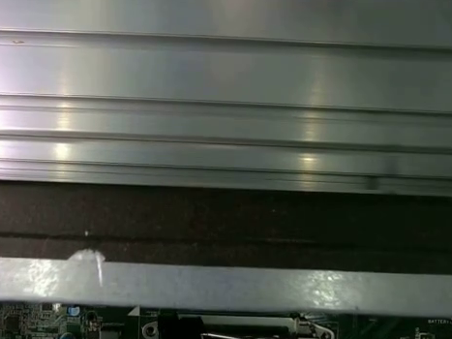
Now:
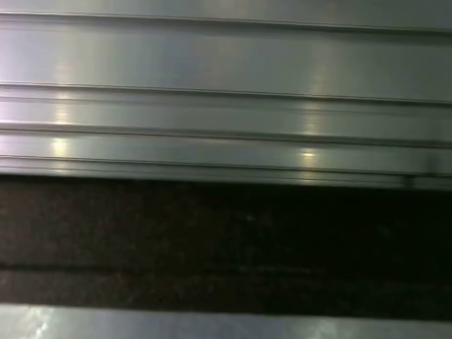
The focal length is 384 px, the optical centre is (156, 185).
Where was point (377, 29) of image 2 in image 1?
[368, 45]
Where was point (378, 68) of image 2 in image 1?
[370, 80]
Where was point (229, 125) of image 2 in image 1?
[235, 133]
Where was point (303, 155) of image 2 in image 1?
[302, 160]
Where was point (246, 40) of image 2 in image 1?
[250, 55]
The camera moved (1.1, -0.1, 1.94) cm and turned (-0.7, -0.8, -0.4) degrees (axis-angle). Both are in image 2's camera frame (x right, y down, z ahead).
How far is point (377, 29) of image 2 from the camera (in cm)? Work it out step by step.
Same point in image 1: (368, 45)
Lens distortion: small
Without the rotation = (368, 45) rotated by (0.7, 0.8, 0.4) degrees = (377, 40)
Parallax in y = 40 − 29 = 11 px
Pixels from centre = 40 − 185 = -145 px
Depth = (focal length × move down − pixels from centre × move ahead) ÷ parallax = (384 × (-0.1) − (-145) × 1.94) ÷ 11 = (-38.4 − (-281.3)) ÷ 11 = 242.9 ÷ 11 = 22.1 cm
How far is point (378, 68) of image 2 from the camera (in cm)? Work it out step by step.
Same point in image 1: (370, 80)
Lens distortion: small
Without the rotation = (370, 80) rotated by (0.7, 0.8, 0.4) degrees = (379, 76)
Parallax in y = 76 − 68 = 8 px, too small to triangulate
Depth by eye ≈ 21.4 cm
